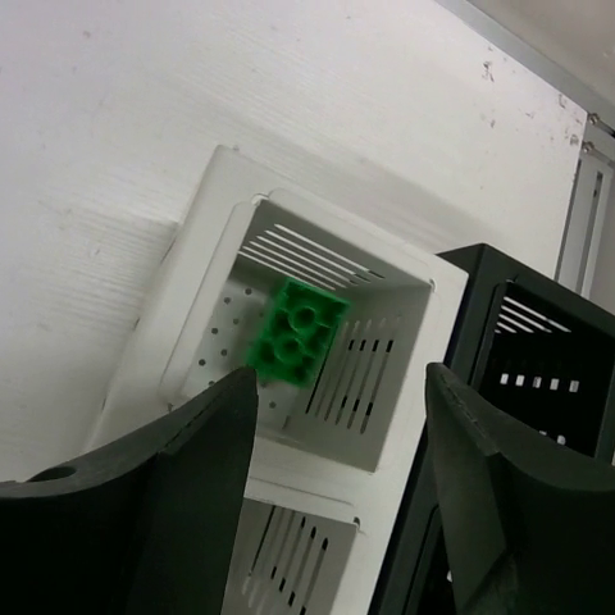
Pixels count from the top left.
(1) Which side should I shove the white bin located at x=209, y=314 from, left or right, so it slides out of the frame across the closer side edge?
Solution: Right.
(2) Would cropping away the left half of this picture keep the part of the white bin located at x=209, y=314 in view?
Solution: No.
